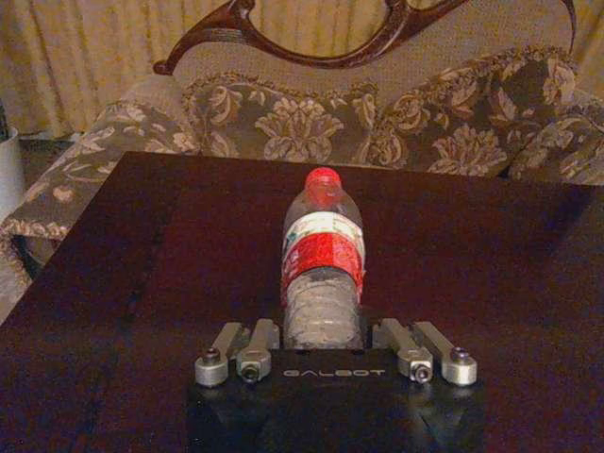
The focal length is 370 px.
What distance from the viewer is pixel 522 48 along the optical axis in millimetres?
1317

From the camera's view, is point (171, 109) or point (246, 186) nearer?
point (246, 186)

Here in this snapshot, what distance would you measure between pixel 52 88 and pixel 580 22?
2851mm

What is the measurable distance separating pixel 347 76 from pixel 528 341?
137.7 cm

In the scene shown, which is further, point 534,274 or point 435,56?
point 435,56

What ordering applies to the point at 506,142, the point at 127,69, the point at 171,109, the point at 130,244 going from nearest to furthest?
the point at 130,244
the point at 171,109
the point at 506,142
the point at 127,69

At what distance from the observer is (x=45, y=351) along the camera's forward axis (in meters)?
0.230

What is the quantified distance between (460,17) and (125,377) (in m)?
1.669

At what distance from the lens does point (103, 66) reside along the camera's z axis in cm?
188.9

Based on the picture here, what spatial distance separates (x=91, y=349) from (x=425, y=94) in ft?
4.540

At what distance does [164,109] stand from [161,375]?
3.683ft

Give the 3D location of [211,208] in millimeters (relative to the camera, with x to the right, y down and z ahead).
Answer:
(-91, -23, 368)

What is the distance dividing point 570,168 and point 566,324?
107.7 cm

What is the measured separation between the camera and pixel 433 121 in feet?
4.445

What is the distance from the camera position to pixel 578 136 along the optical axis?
1.164 meters

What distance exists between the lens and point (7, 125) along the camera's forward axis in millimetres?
1462

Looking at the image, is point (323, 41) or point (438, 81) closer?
point (438, 81)

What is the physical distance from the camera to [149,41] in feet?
6.087

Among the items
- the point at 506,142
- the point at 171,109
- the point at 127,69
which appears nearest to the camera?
the point at 171,109

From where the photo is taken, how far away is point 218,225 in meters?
0.347

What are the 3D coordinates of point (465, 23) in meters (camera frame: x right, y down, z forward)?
(0.625, -0.804, 1.421)

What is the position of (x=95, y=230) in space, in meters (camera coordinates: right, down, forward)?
(-0.183, 0.000, 0.324)

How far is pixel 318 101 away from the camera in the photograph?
1.355 meters
